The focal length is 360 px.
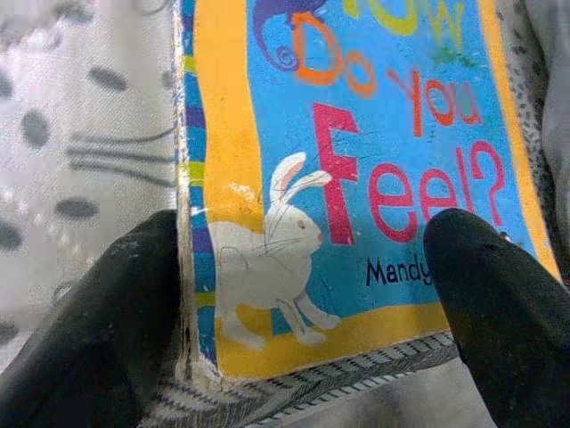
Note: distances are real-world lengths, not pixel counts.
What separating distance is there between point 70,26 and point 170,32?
0.024 metres

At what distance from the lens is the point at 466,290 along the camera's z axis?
8.1cm

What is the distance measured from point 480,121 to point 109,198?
145 millimetres

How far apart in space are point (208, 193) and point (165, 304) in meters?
0.026

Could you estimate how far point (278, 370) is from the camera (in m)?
0.084

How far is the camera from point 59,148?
85mm

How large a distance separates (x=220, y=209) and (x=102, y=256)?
0.026 m

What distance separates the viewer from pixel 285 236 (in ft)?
0.298

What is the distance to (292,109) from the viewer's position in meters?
0.099

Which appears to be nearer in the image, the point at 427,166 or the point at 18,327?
the point at 18,327

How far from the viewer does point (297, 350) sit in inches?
3.43

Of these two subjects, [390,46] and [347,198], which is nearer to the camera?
[347,198]

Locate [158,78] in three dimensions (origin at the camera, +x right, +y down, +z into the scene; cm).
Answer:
(-3.5, -3.7, 9.8)

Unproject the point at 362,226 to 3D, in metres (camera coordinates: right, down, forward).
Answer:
(0.021, 0.004, 0.104)

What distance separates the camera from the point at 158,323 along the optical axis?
0.073m

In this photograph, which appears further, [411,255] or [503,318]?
[411,255]

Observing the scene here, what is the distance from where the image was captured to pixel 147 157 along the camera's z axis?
3.67 inches

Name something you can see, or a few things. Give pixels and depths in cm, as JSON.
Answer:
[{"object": "white rabbit", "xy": [263, 259], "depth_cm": 8.7}]
